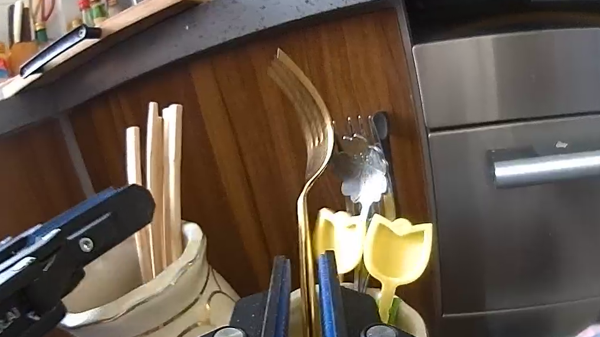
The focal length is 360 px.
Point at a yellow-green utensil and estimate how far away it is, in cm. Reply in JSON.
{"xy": [399, 246], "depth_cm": 13.1}
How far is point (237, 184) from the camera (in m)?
0.39
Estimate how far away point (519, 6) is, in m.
0.28
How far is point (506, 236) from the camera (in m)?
0.32
